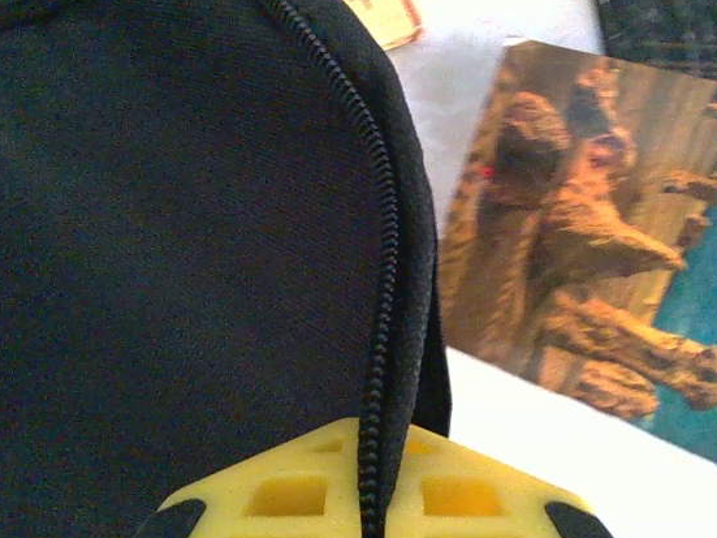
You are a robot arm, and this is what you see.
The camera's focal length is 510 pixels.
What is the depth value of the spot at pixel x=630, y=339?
23.7 centimetres.
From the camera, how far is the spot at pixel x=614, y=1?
39.6 centimetres.
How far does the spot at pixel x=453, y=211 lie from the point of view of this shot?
26.9 centimetres.
